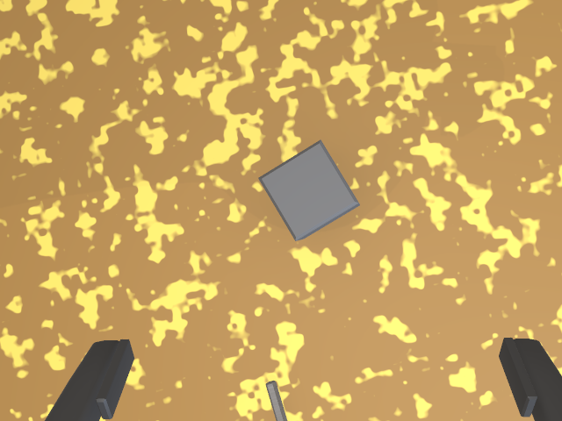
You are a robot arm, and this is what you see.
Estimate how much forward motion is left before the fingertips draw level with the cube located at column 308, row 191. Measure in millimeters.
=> Approx. 77 mm.
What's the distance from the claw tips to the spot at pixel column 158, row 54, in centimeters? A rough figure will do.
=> Approx. 16 cm.
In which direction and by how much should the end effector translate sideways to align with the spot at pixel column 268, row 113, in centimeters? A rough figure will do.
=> 2 cm to the left.
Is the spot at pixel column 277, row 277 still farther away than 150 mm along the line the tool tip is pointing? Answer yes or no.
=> No.
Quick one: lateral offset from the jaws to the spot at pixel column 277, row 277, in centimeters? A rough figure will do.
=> 2 cm to the left.
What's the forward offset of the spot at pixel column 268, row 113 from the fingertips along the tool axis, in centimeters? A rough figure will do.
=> Approx. 12 cm.
